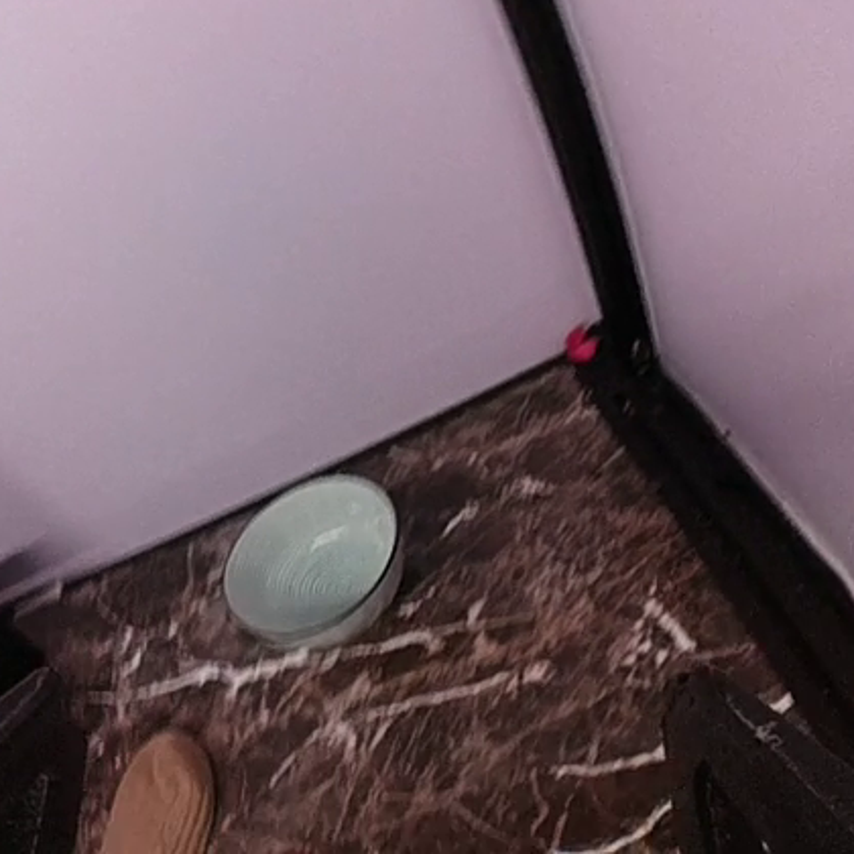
Input: Looking at this frame, should the TCP go left to align with the tan sock?
Output: yes
Input: Quick check: fingertips to the tan sock, along the approach axis, how far? Reply in plain English.
Output: About 12.8 cm, forward only.
